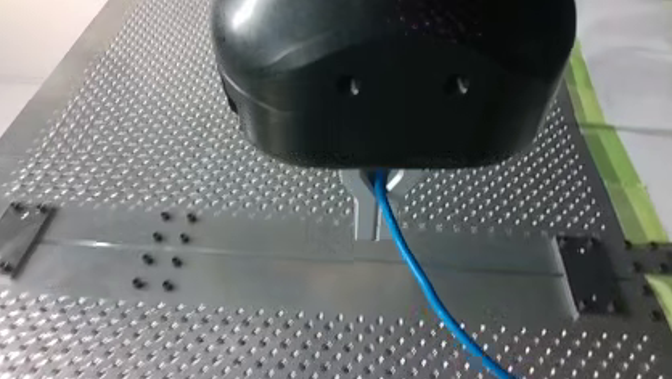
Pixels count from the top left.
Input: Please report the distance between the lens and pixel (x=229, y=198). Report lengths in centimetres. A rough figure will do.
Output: 59 cm.
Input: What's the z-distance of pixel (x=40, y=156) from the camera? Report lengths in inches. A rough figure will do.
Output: 25 in.
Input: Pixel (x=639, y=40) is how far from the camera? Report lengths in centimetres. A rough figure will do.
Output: 88 cm.
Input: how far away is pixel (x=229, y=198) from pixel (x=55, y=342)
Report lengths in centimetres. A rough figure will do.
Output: 23 cm.
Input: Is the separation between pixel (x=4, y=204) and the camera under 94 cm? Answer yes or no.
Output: Yes.
